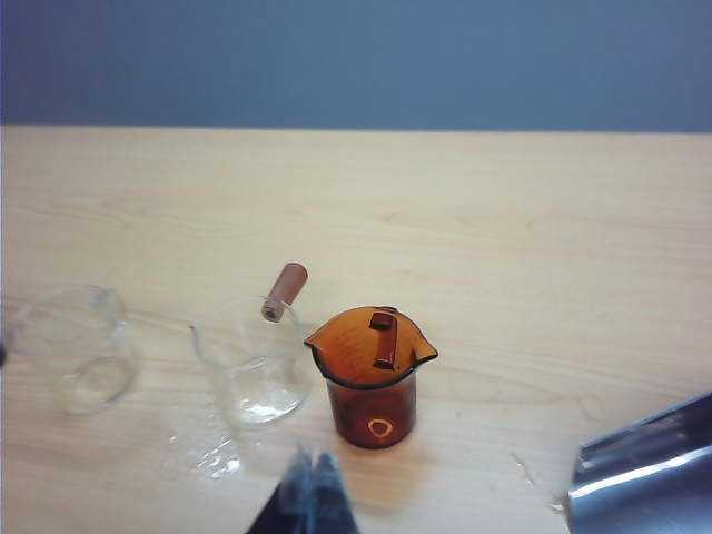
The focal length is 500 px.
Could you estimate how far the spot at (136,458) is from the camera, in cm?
That's 29.8 centimetres.
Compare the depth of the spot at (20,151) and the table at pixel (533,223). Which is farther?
I think the spot at (20,151).
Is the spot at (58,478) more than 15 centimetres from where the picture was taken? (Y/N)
Y.
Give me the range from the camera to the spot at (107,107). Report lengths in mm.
The depth is 692 millimetres.
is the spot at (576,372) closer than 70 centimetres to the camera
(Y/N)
Y.
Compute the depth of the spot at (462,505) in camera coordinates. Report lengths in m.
0.262 metres from the camera.
